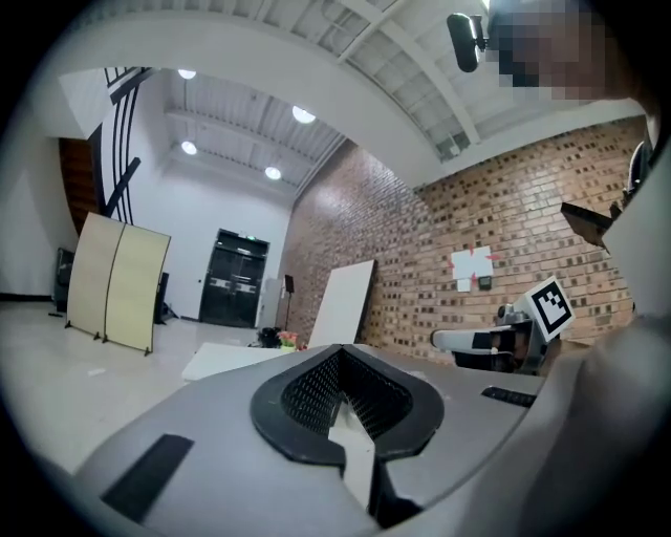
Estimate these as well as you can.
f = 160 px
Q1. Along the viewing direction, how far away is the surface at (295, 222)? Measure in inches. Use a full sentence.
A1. The surface at (295, 222) lies at roughly 216.0 inches from the camera.

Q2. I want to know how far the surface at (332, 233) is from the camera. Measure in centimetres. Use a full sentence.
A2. The surface at (332, 233) is at a depth of 286.8 centimetres.

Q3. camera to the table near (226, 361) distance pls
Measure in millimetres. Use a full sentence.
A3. The distance from the camera to the table near (226, 361) is 793 millimetres.

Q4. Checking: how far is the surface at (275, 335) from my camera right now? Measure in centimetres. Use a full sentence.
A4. The surface at (275, 335) sits 370.9 centimetres from the camera.

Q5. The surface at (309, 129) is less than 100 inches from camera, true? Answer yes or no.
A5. No.

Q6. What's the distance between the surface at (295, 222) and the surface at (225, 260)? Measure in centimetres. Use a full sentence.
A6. The surface at (295, 222) and the surface at (225, 260) are 282.2 centimetres apart.

